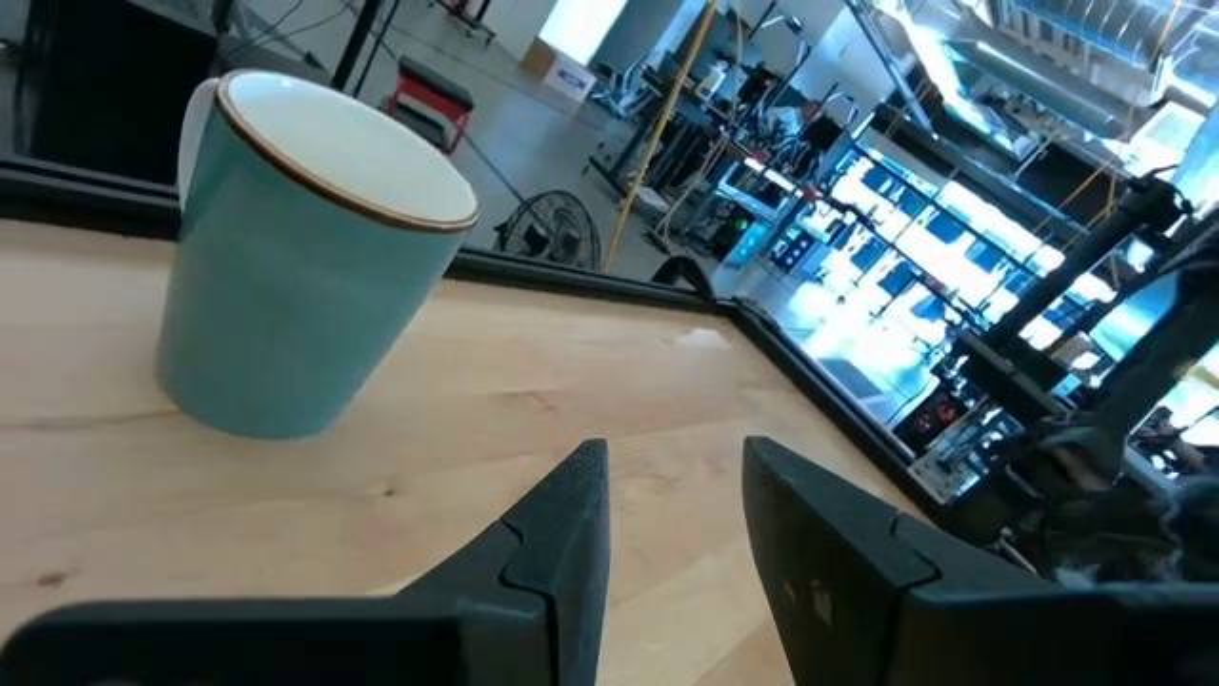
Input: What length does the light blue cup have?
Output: Approximately 14.3 centimeters
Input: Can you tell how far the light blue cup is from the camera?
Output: Approximately 21.2 centimeters
